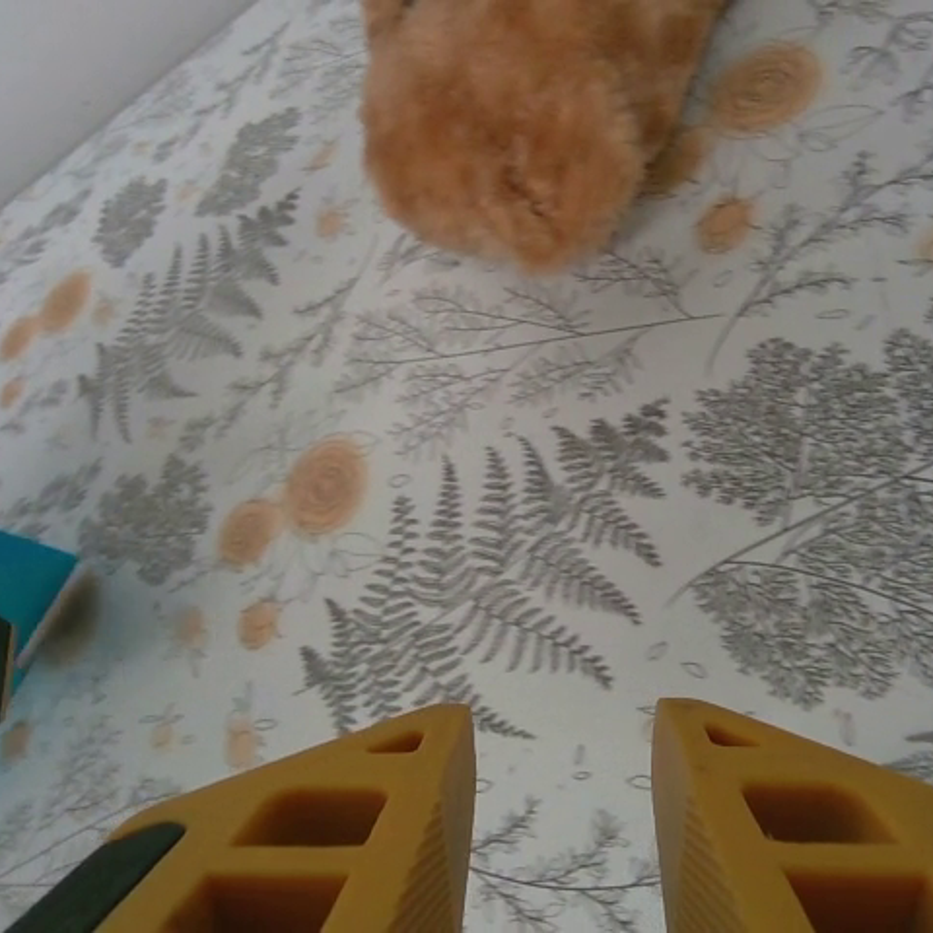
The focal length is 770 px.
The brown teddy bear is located 17.8 centimetres from the end effector's fingertips.
